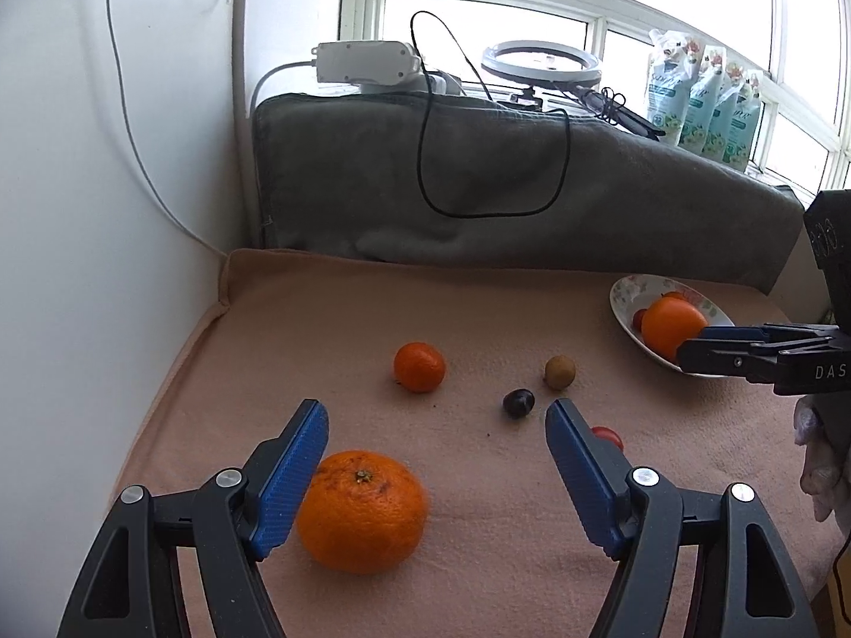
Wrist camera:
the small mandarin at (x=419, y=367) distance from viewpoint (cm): 27.4
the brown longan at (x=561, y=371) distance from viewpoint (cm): 28.7
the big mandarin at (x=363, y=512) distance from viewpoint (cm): 15.3
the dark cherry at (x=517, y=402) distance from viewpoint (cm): 26.5
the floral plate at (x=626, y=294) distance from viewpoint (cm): 38.7
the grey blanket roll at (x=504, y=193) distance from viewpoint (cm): 36.9
